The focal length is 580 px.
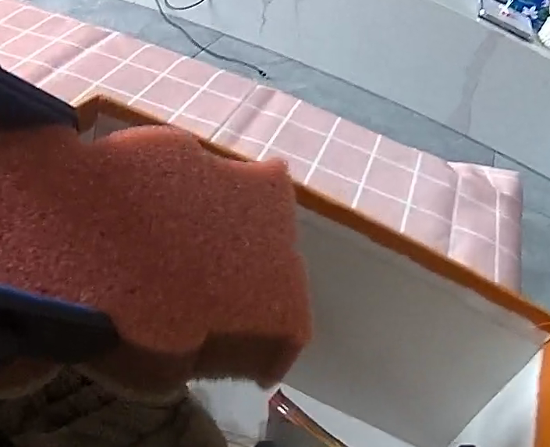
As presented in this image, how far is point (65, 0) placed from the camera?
5.024 ft

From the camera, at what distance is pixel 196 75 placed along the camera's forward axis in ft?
1.630

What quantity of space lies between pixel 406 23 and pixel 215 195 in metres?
1.339

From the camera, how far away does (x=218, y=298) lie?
0.140 m

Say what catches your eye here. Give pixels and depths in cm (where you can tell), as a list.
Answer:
- tabletop (161, 59): 50.5 cm
- brown plush toy (68, 426)

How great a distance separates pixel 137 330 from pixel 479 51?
1.383 metres

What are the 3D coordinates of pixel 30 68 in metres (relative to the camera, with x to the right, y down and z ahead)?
(-0.208, -0.135, 0.452)

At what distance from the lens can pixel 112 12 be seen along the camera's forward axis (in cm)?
151.9

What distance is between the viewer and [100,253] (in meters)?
0.138

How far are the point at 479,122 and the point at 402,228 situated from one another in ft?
3.742

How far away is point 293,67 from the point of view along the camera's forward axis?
4.943ft

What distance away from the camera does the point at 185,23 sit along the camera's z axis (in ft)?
5.074

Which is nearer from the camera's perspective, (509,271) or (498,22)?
(509,271)

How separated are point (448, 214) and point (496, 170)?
0.420 feet

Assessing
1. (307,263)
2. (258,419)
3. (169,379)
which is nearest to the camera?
(169,379)

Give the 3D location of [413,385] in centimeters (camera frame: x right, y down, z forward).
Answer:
(6.1, 7.2, 24.9)

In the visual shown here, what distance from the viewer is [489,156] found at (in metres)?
1.434

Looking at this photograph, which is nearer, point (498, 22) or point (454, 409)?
point (454, 409)
